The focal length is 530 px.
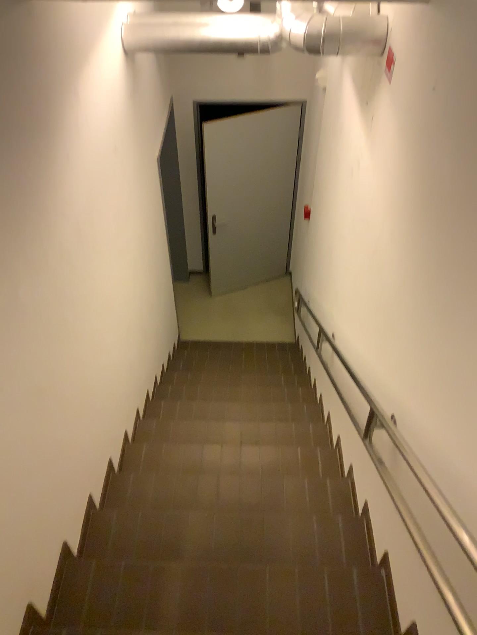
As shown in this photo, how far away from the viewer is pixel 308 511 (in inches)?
90.4

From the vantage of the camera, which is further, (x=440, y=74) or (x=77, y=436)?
(x=77, y=436)

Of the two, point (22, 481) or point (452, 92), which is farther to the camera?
point (22, 481)

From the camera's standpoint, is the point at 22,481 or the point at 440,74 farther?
the point at 22,481

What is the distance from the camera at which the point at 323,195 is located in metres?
3.62

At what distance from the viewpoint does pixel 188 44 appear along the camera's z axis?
2654 millimetres

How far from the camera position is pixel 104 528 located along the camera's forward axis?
217 cm

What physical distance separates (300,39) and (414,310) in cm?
123

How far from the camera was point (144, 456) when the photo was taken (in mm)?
2928

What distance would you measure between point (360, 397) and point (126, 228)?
1549mm

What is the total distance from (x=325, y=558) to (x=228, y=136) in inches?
143

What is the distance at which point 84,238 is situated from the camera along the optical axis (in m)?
2.15

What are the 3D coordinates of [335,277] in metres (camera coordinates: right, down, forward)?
(0.57, -0.19, 3.07)

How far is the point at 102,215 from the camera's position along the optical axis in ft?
7.91

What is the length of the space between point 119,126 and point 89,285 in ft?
3.32

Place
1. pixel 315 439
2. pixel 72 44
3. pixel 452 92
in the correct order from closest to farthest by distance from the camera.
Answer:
pixel 452 92 < pixel 72 44 < pixel 315 439

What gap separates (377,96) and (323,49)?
0.95 feet

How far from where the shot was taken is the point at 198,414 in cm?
354

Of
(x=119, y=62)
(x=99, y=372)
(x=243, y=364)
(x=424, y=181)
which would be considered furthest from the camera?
(x=243, y=364)

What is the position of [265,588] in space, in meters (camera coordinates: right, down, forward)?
(0.10, 0.98, 1.86)

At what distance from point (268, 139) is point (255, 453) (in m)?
3.03

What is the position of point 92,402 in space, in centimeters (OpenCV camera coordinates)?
(-63, 40, 229)

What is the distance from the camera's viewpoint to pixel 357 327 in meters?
2.47
